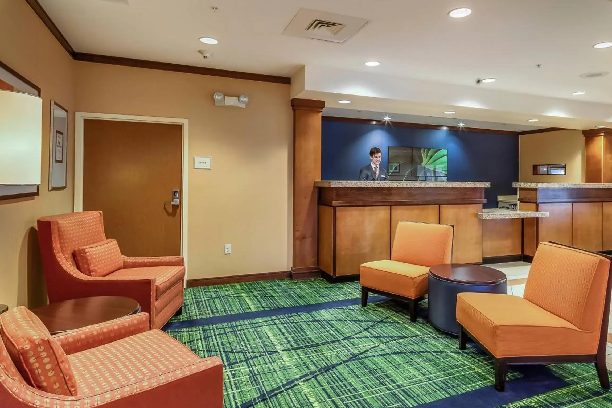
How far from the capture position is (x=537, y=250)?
8.80 feet

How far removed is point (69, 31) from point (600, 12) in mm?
4475

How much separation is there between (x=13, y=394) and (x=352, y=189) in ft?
12.9

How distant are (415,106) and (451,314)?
3.18 m

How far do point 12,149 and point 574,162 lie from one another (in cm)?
937

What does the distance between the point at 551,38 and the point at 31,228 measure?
15.3 ft

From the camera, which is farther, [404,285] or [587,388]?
[404,285]

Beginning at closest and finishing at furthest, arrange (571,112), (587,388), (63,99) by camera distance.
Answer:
(587,388) → (63,99) → (571,112)

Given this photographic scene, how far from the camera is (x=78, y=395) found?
1.39 m

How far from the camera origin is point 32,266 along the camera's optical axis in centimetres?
331

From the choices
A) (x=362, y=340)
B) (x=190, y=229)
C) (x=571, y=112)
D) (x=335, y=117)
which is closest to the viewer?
(x=362, y=340)

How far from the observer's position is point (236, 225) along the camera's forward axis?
4.97 metres

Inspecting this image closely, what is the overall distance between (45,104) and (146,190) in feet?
4.65

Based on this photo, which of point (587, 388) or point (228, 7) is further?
point (228, 7)

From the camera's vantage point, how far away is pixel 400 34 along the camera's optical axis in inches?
141

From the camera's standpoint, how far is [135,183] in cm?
464

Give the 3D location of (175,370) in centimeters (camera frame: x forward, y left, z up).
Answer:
(152, 48, -62)

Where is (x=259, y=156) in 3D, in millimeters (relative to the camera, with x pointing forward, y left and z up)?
(5033, 554, 589)

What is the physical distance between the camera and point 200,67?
477cm

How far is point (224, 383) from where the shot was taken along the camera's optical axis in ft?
7.89

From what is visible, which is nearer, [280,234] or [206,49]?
[206,49]

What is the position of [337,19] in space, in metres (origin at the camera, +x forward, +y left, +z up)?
(3.29, -0.27, 1.51)

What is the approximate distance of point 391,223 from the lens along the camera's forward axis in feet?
16.5
